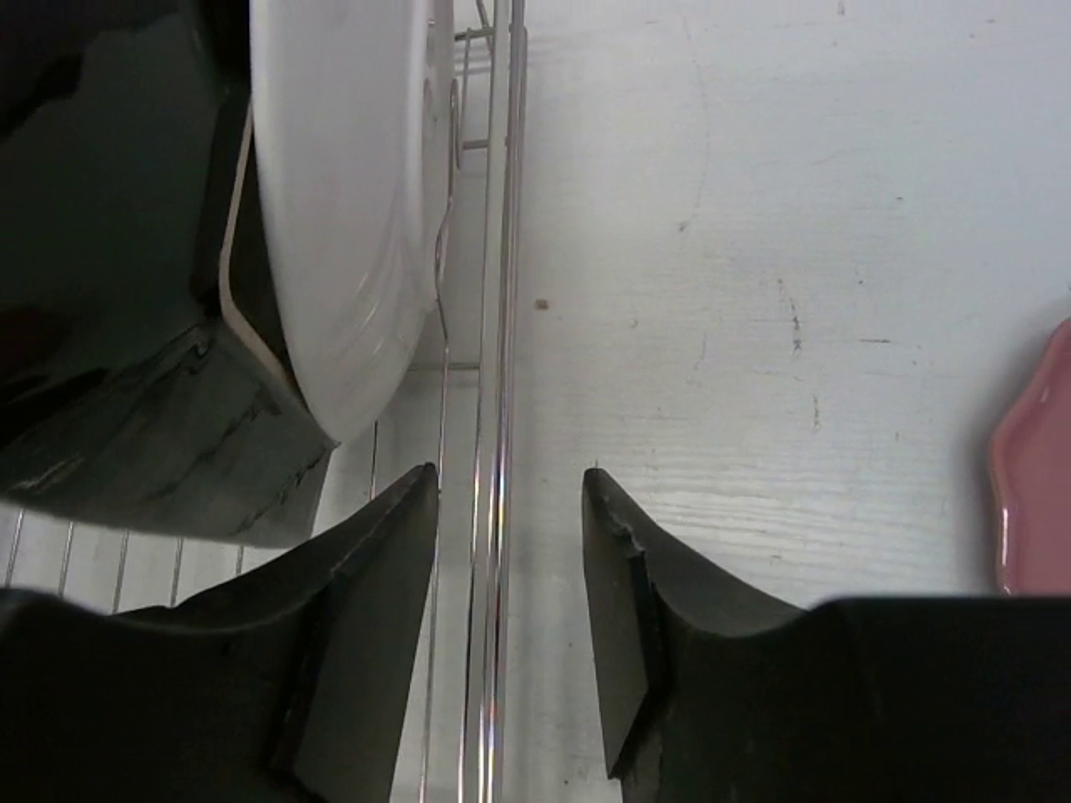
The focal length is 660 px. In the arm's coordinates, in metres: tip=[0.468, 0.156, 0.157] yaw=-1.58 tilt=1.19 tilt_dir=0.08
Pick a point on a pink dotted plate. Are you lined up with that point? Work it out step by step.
Pink dotted plate: pixel (1031, 439)
Where the gripper would land if it went straight down: (593, 541)
Gap right in the image: about 0.166 m
Gap up in the image: about 0.034 m
Image right, in the arm's axes = (cos(yaw), sin(yaw)) = (cos(-1.58), sin(-1.58)) = (-0.009, -1.000)
Image up, in the arm's axes = (-sin(yaw), cos(yaw)) = (1.000, -0.009)
Move = gap right * image right + gap up * image up = 0.166 * (-0.009, -1.000) + 0.034 * (1.000, -0.009) = (0.033, -0.166) m
Target = tip + move = (0.468, 0.156) + (0.033, -0.166) = (0.501, -0.010) m
Distance to move = sqrt(0.033^2 + (-0.166)^2) = 0.169 m
Lined up (within 0.02 m)? 0.169 >= 0.02, so no
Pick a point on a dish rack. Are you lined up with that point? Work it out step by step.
Dish rack: pixel (447, 419)
Where the gripper would land if it went straight down: (593, 541)
Gap right in the image: about -0.067 m
Gap up in the image: about 0.056 m
Image right, in the arm's axes = (cos(yaw), sin(yaw)) = (cos(-1.58), sin(-1.58)) = (-0.009, -1.000)
Image up, in the arm's axes = (-sin(yaw), cos(yaw)) = (1.000, -0.009)
Move = gap right * image right + gap up * image up = -0.067 * (-0.009, -1.000) + 0.056 * (1.000, -0.009) = (0.057, 0.066) m
Target = tip + move = (0.468, 0.156) + (0.057, 0.066) = (0.525, 0.222) m
Distance to move = sqrt(0.057^2 + 0.066^2) = 0.087 m
Lined up (within 0.02 m)? 0.087 >= 0.02, so no
